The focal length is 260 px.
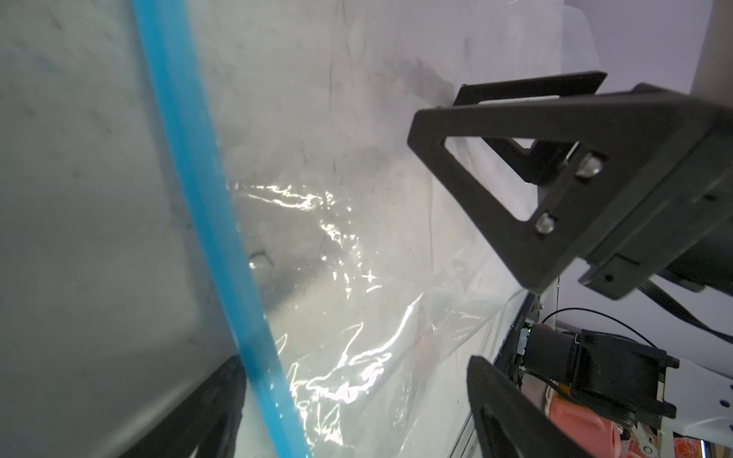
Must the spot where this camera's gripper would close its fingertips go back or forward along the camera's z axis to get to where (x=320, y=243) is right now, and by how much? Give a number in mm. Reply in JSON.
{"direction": "forward", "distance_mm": 25}

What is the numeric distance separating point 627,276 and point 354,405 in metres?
0.14

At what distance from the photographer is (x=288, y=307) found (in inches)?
4.39

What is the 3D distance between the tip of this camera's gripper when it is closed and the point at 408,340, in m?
0.10

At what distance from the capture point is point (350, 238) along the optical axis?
13.1 cm

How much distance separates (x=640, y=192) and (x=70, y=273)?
154mm

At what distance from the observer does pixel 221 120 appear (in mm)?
85

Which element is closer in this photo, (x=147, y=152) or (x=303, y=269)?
(x=147, y=152)

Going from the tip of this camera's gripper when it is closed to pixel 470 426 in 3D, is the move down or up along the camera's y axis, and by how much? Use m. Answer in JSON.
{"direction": "down", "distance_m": 0.164}

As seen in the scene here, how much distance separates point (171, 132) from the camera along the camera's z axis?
77mm

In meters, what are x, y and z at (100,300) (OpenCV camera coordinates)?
(-0.071, 0.019, 0.070)

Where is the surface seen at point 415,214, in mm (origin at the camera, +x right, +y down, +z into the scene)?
(36, -7, 169)

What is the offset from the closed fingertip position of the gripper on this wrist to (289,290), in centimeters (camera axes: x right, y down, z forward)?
(-3.0, -2.5, 1.7)

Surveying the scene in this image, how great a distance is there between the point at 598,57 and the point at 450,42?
0.44 metres

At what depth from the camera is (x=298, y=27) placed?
0.327 ft

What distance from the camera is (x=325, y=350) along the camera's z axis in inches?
5.06

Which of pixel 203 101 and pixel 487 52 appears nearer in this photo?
pixel 203 101

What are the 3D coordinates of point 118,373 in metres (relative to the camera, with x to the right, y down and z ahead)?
(-0.070, 0.040, 0.075)

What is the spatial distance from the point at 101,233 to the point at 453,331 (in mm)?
241

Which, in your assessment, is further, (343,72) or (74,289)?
(343,72)

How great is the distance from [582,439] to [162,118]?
484 millimetres

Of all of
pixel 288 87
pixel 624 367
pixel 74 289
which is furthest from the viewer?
pixel 624 367

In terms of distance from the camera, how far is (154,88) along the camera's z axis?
73 mm

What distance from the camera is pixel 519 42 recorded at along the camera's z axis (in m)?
0.27

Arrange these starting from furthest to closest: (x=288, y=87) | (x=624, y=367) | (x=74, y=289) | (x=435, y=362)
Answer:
(x=624, y=367) > (x=435, y=362) > (x=288, y=87) > (x=74, y=289)

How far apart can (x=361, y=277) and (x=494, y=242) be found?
6.8 centimetres

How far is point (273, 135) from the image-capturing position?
98 mm
